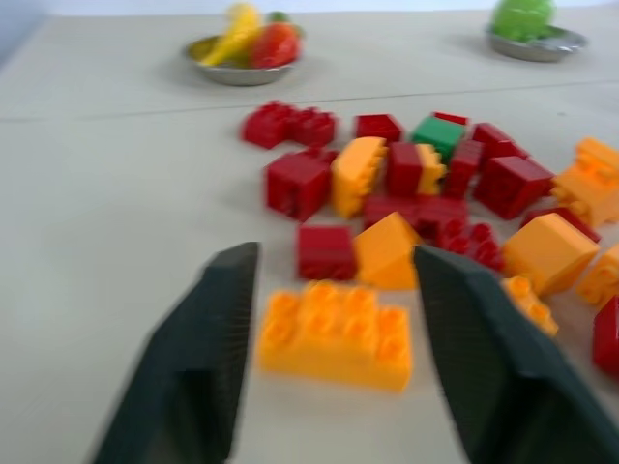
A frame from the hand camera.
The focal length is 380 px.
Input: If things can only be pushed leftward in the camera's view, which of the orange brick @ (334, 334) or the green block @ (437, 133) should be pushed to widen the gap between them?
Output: the orange brick
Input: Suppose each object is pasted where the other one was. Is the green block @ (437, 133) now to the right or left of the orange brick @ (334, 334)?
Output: left
